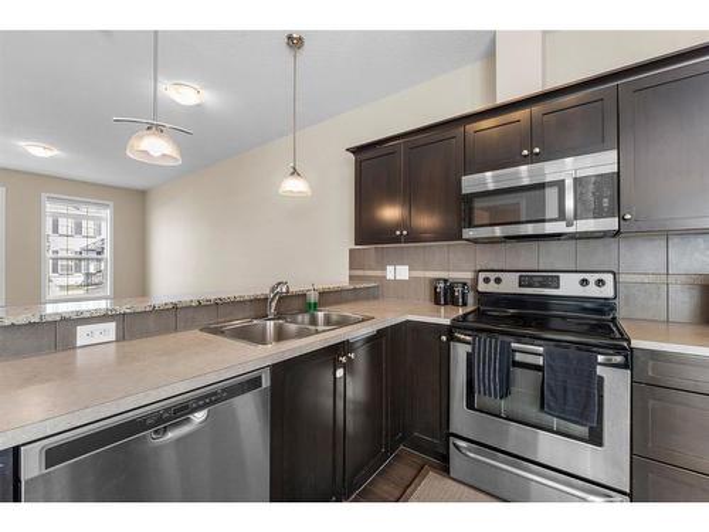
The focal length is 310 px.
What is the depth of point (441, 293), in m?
2.27
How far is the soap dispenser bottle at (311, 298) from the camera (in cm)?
198.7
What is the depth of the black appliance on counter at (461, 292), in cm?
221.3
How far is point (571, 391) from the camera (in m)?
1.34
